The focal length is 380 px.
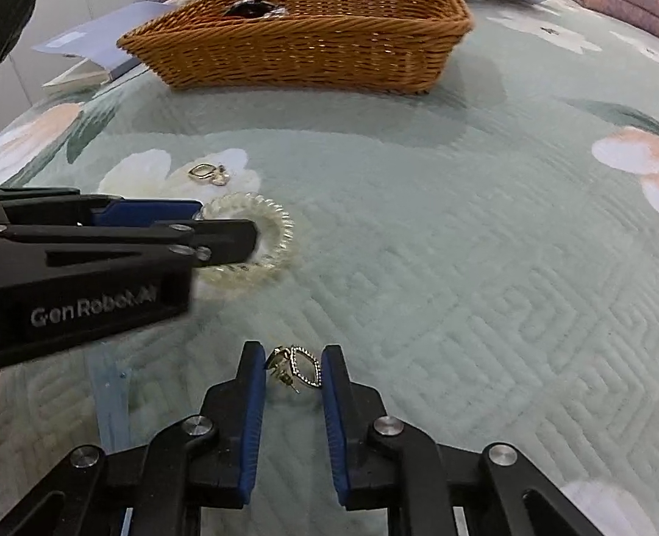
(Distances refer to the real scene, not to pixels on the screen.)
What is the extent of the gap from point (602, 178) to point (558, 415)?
15.7 cm

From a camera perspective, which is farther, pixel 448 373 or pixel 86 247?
pixel 448 373

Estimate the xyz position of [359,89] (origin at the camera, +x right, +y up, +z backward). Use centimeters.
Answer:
(2.4, 13.0, -25.2)

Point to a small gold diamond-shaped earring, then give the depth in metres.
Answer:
(299, 364), 0.125 metres

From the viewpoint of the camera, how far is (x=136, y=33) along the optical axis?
248 mm

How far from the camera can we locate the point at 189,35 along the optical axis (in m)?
0.214

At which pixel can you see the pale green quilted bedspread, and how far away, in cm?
(509, 280), 14.1 cm

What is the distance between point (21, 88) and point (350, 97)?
3.923ft

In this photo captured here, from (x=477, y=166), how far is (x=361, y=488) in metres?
0.176

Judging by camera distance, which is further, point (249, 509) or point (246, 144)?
point (246, 144)

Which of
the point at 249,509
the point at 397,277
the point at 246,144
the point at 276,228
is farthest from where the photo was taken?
the point at 246,144

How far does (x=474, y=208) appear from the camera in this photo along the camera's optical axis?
168 millimetres

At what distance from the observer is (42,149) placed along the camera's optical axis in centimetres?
25.4

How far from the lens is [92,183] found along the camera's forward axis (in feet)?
0.674

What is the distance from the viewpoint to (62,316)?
0.060 meters

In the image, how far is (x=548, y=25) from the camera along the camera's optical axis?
447 millimetres

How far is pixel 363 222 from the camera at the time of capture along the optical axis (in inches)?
6.56

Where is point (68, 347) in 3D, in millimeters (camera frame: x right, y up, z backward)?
(-54, -17, -63)

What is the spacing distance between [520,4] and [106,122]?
0.796 meters
